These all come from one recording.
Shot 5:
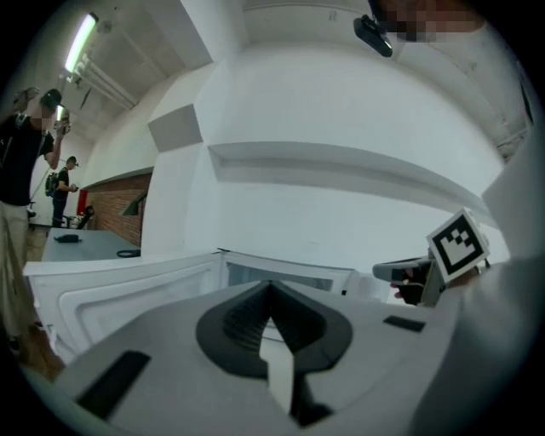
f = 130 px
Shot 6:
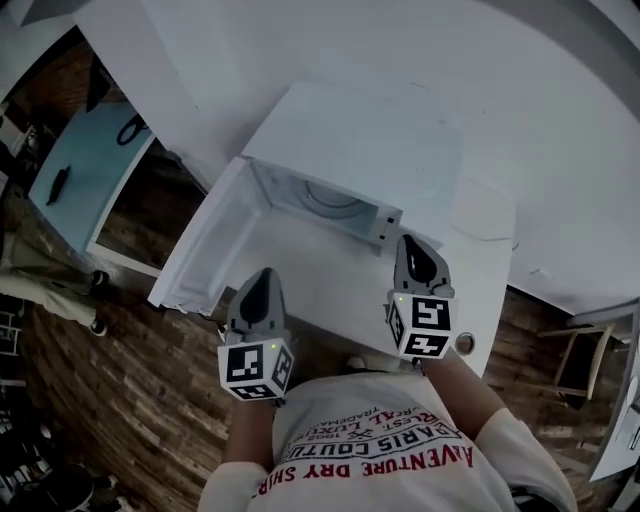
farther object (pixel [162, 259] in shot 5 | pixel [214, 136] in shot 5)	pixel [214, 136] in shot 5
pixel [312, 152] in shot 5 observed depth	22.4 inches
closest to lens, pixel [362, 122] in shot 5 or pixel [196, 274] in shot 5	pixel [196, 274] in shot 5
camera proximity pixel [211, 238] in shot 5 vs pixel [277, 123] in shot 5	pixel [277, 123] in shot 5
